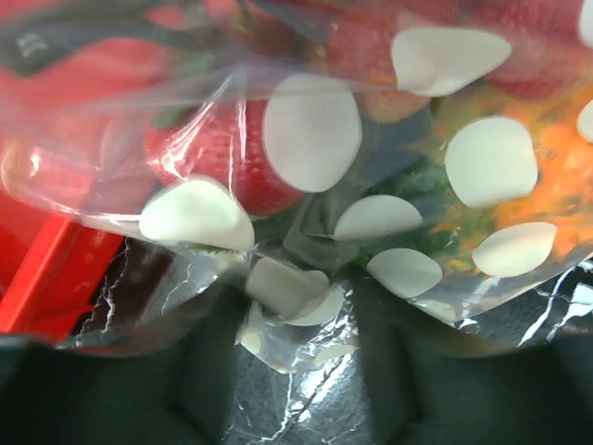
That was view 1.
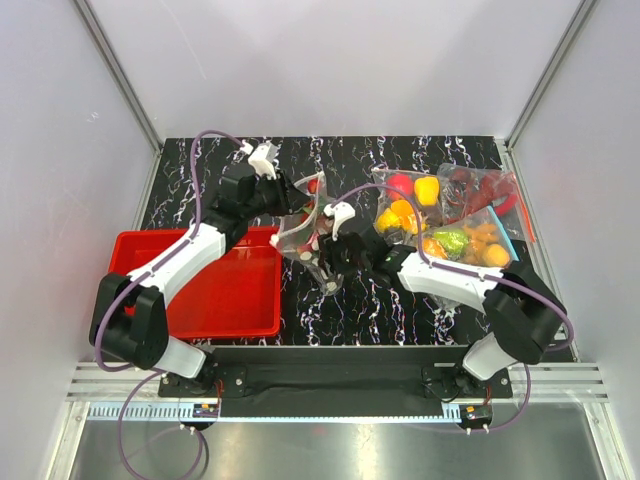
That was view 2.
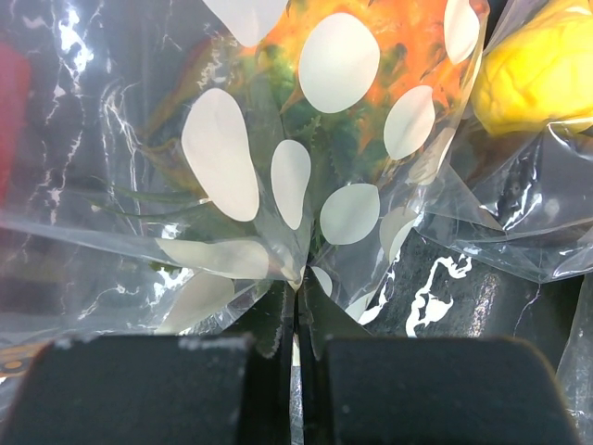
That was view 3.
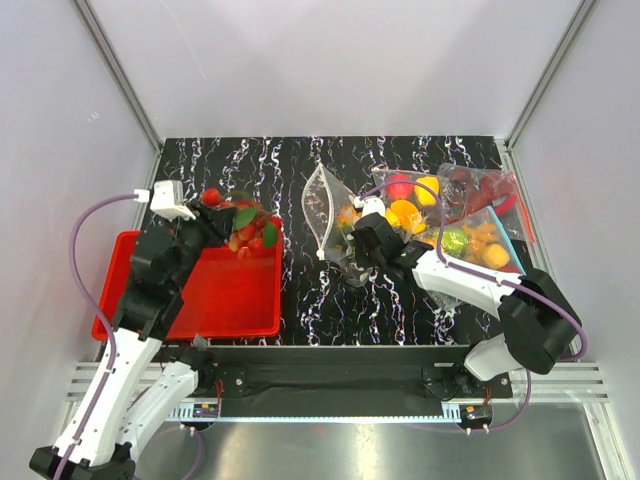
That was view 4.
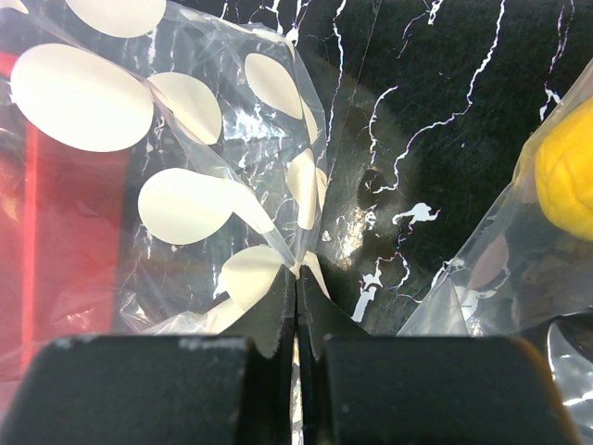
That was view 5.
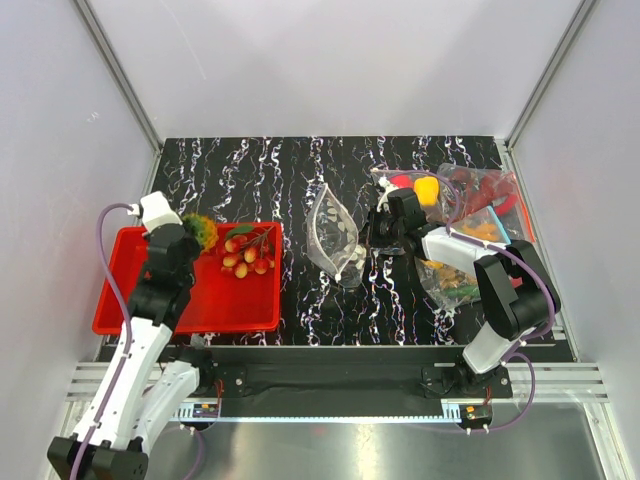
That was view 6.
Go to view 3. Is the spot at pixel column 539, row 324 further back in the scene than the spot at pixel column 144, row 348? Yes
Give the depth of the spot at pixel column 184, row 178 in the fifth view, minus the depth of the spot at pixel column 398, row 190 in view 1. 0.118 m
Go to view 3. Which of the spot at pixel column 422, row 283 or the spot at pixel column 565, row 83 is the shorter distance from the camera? The spot at pixel column 565, row 83
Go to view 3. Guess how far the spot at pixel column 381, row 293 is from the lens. 0.228 m
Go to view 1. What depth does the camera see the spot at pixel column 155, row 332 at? 0.081 m
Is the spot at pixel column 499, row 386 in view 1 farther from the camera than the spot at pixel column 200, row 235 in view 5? No
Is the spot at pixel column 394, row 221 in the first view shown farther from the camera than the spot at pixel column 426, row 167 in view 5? No
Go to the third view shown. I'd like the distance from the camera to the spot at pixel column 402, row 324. 0.228 m
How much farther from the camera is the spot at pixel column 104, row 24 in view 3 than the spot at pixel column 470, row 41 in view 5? 0.075 m
